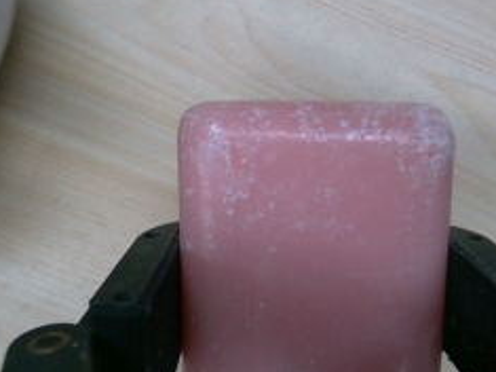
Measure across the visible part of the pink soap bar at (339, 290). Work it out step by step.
Real size: about 4.6 cm
Edges: (184, 290), (442, 290)
Size in pixels = 442 - 184 = 258 px
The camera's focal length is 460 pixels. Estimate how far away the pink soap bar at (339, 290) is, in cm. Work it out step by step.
Distance = focal length * real size / size in pixels = 460 * 4.6 / 258 = 8.2 cm
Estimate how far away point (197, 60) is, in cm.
15.8
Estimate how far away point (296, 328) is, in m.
0.080
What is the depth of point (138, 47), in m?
0.158
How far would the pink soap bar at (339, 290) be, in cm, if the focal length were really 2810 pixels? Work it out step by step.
Distance = focal length * real size / size in pixels = 2810 * 4.6 / 258 = 50.1 cm
